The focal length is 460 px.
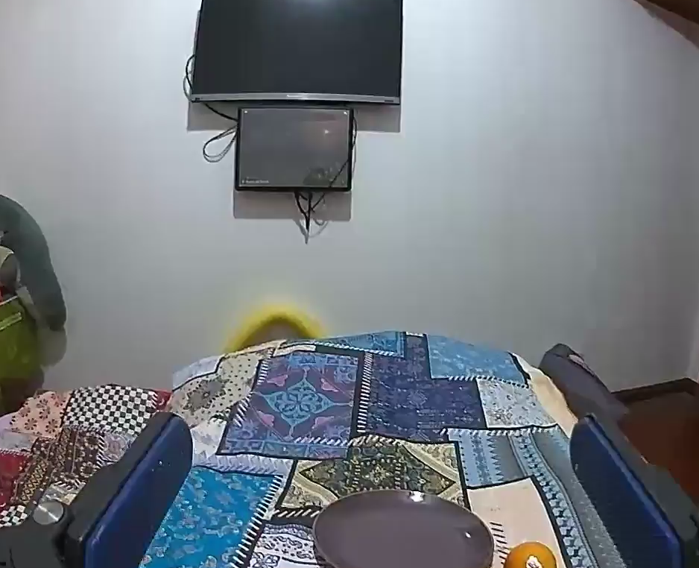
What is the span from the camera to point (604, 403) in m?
1.556

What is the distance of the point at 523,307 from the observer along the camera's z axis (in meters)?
1.782

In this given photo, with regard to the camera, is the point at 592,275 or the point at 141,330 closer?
the point at 141,330

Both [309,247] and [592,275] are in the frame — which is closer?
[309,247]

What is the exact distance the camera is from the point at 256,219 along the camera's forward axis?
5.229ft

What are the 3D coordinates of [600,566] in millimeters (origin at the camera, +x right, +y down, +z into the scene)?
(258, 300, 362)

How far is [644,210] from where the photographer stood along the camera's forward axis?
1770 mm

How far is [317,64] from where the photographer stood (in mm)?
1452

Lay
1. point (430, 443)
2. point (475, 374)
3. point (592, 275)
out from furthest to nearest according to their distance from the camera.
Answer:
point (592, 275), point (475, 374), point (430, 443)

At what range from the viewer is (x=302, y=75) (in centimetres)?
145.3

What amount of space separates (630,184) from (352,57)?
1.322 meters

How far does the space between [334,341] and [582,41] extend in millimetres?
1692

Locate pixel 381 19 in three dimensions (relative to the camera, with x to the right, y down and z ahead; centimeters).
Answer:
(9.9, -94.6, 144.7)

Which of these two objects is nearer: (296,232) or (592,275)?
(296,232)

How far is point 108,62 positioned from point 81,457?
1.379 meters

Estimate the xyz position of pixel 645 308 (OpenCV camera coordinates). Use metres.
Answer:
(1.417, 0.117, 1.871)

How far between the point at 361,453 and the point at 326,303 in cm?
105.9

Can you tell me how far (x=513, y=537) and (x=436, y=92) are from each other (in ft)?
4.993

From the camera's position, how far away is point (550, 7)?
5.102 feet

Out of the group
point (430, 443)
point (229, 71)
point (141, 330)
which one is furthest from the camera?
point (141, 330)

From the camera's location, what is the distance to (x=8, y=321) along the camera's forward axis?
50.97 inches

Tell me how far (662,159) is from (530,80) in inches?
31.21

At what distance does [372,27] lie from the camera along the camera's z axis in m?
1.450
